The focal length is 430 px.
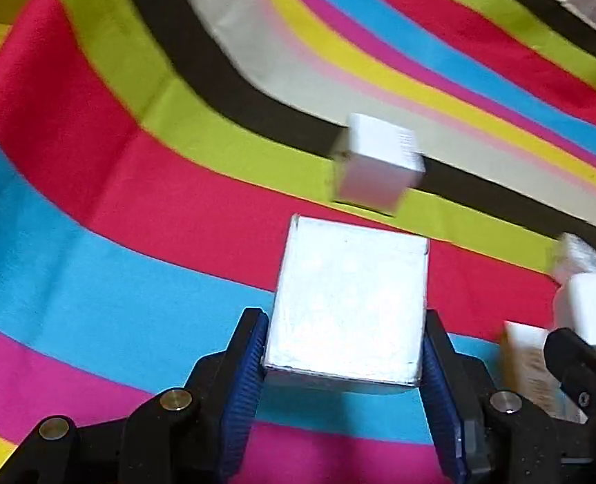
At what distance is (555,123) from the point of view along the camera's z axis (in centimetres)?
46.4

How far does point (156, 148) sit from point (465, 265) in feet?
0.651

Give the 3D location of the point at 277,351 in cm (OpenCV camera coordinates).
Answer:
(-0.5, 2.6, 10.1)

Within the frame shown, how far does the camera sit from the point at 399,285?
0.110m

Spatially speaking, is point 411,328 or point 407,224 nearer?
point 411,328

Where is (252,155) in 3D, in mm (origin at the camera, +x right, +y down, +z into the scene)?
(-28, -52, 254)

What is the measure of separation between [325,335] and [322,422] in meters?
0.089

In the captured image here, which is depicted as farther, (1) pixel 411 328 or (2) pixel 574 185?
(2) pixel 574 185

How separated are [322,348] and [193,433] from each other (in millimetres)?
40

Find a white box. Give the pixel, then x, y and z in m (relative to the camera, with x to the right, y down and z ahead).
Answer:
(353,311), at (0.014, 0.018, 0.107)

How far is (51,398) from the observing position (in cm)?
14.2

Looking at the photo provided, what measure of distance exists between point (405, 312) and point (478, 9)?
502 mm

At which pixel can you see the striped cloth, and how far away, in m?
[83,214], 0.185 m

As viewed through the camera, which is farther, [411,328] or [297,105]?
[297,105]

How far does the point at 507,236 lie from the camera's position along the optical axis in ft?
0.939

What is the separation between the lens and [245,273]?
0.207m

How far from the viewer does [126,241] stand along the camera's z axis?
0.191 m

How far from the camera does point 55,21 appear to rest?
0.151 meters

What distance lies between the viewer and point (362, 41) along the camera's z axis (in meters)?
0.385
